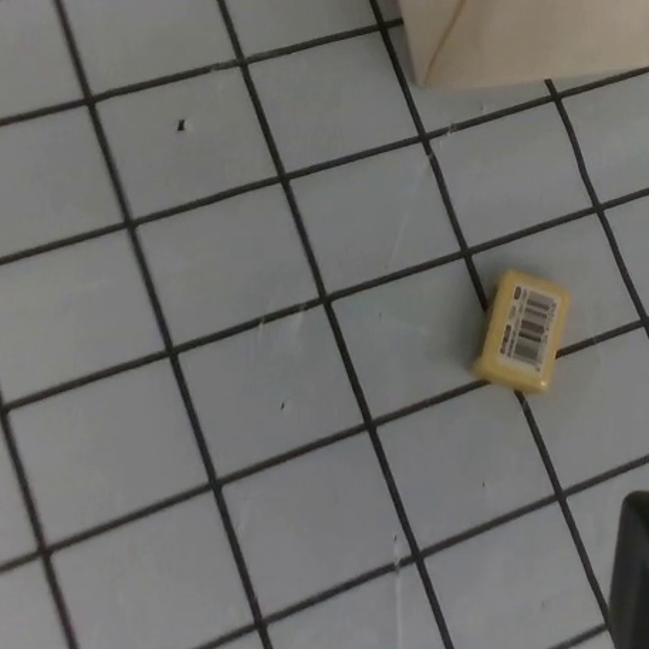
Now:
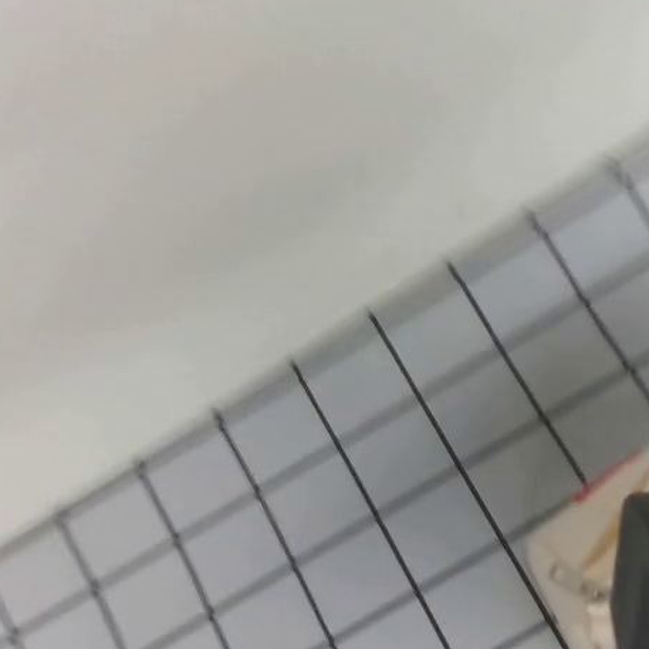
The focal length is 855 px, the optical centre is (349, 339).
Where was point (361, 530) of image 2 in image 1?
out of view
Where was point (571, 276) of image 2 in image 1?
out of view
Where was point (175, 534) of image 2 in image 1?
out of view
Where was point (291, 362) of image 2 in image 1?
out of view
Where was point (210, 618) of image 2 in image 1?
out of view
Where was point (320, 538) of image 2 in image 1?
out of view
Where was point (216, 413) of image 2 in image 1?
out of view
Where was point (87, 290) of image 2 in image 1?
out of view
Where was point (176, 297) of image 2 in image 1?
out of view
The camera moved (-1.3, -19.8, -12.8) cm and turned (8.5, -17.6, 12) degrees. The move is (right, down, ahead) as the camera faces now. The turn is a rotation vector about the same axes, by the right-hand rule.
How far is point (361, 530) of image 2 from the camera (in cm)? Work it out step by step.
In image 1: out of view, so can't triangulate
Depth: about 44.8 cm
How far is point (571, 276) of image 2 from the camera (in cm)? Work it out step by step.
In image 1: out of view, so can't triangulate
Depth: about 47.0 cm
